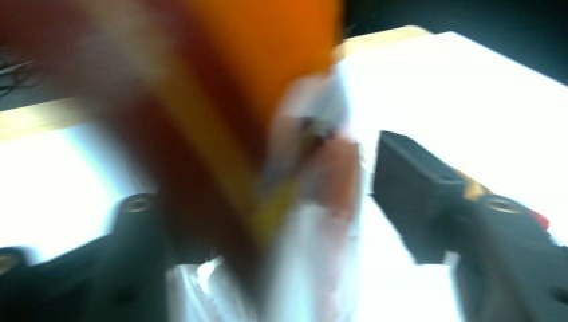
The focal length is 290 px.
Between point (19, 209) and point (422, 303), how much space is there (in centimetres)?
28.9

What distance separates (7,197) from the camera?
0.210m

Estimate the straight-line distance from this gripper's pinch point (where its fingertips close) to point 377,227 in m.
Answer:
0.155

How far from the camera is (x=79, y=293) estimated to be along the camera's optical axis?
0.059m

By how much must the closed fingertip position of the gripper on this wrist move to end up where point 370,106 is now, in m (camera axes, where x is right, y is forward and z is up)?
(0.099, 0.241, 0.061)

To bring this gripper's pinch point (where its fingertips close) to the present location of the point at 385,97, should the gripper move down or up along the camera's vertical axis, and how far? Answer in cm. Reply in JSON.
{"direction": "up", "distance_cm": 7.6}

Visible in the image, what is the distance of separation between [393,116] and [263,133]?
0.290 metres

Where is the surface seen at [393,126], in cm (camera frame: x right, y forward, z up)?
(12.3, 32.6, 3.9)

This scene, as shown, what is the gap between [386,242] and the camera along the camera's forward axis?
0.225m

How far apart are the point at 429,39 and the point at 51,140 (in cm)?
57.7

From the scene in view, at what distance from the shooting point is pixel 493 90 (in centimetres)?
42.1

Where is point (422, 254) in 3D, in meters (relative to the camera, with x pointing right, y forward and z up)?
(0.039, 0.081, -0.026)

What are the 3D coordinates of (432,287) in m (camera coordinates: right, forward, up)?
(0.105, 0.205, -0.090)

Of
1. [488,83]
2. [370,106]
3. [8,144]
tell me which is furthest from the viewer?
[488,83]

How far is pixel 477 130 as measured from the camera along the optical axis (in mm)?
347

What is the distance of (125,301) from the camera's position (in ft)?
0.161

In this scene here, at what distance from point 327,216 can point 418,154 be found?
0.035 m

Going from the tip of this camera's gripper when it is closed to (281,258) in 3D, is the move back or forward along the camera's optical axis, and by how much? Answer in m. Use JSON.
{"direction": "back", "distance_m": 0.019}

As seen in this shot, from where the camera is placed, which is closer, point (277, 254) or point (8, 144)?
point (277, 254)

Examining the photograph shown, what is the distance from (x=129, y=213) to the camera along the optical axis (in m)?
0.071

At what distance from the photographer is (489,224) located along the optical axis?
6.4 centimetres

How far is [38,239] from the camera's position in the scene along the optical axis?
193 millimetres

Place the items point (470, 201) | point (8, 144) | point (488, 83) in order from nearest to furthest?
point (470, 201) < point (8, 144) < point (488, 83)

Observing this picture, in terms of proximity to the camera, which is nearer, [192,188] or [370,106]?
[192,188]

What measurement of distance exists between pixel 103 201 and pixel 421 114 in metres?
0.342

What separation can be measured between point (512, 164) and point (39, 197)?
44.0 centimetres

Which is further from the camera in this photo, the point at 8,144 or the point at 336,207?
the point at 8,144
